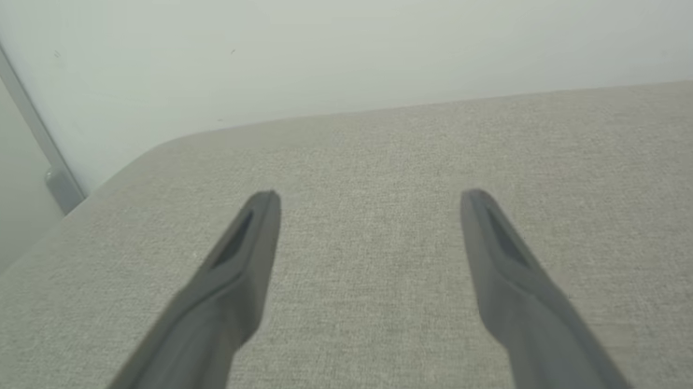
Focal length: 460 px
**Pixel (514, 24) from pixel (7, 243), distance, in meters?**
About 0.896 meters apart.

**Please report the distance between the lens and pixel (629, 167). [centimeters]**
31.1 centimeters from the camera.

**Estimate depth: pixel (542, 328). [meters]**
Somewhere near 0.069 meters.

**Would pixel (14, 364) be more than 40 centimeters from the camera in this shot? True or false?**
False

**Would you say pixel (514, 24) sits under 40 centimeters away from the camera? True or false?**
False

